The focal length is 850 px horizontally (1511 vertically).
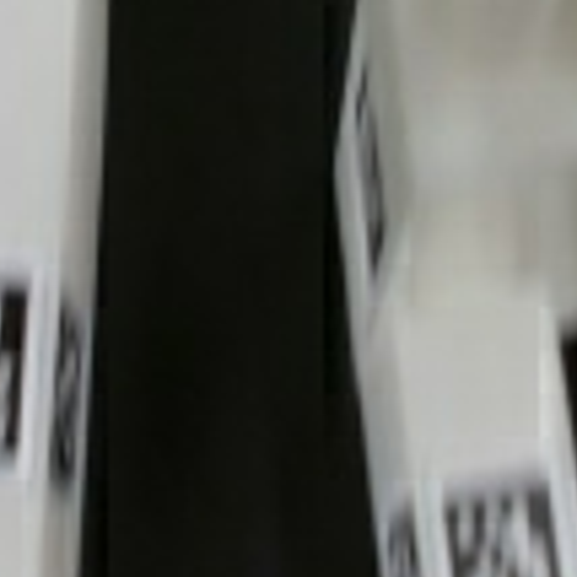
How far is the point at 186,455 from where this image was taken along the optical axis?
18.0cm

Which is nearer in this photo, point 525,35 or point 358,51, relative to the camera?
point 525,35

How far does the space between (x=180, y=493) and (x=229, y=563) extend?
0.52 inches

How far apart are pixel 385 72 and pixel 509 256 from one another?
39 mm

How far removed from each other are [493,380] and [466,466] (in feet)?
0.03

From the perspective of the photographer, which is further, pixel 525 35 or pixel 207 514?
pixel 207 514

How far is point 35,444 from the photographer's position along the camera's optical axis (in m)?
0.15

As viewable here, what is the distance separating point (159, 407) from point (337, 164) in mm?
49

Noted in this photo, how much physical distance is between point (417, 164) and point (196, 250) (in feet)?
0.25

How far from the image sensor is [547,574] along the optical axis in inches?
5.82

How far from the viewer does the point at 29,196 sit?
0.16m

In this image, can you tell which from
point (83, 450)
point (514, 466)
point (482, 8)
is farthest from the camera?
point (83, 450)

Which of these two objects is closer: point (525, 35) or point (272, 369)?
point (525, 35)

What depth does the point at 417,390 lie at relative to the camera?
0.15 m

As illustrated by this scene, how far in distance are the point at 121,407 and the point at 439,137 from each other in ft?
0.28

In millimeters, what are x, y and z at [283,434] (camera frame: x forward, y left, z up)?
(181, 1, -18)

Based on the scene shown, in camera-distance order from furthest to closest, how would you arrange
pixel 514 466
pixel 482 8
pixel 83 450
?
pixel 83 450 → pixel 514 466 → pixel 482 8

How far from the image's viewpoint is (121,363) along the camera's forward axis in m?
0.18

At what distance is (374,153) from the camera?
149 millimetres

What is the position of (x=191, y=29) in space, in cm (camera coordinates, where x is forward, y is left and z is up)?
(19.6, 2.2, 3.4)

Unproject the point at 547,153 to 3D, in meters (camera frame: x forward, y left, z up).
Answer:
(0.123, -0.037, 0.011)

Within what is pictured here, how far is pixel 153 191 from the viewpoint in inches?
7.46

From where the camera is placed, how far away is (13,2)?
167mm
